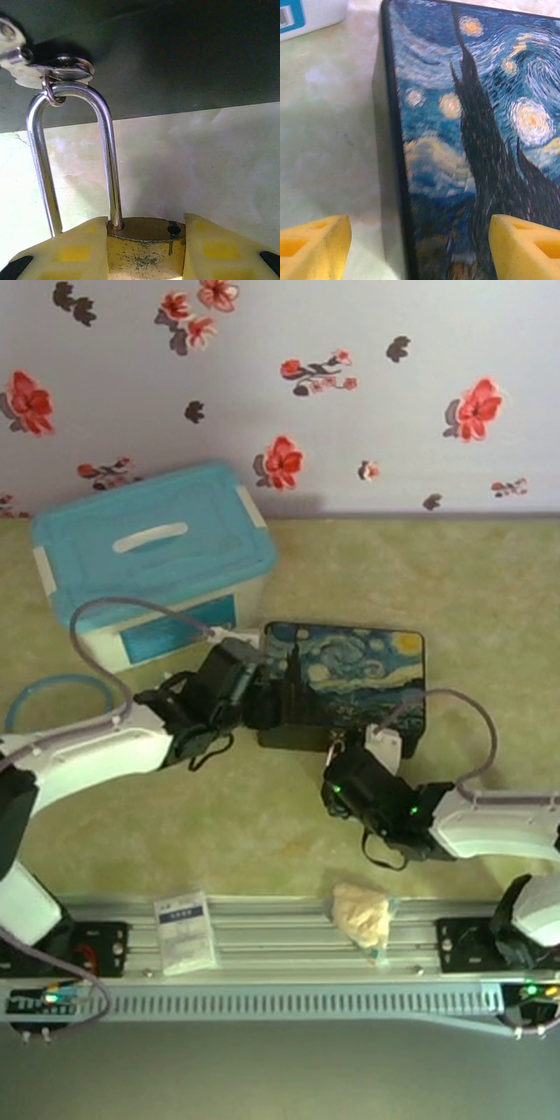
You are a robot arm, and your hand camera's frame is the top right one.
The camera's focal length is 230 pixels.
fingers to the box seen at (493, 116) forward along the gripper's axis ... 0.05 m.
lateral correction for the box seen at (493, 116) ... Right.
